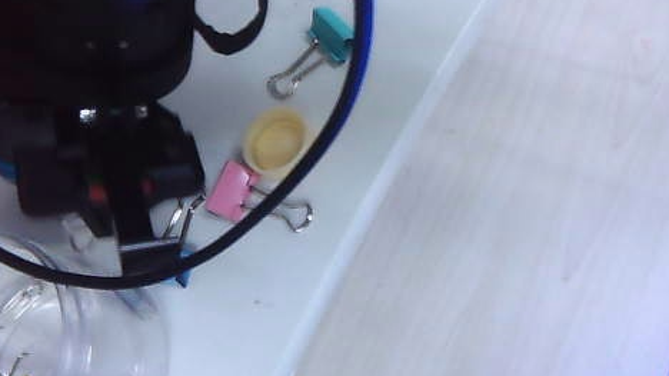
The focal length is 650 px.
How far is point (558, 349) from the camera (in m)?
0.316
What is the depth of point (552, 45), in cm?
37.1
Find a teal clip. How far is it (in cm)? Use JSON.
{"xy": [330, 35], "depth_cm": 32.1}
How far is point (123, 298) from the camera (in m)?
0.305
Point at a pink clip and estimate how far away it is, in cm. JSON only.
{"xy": [236, 182], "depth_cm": 30.7}
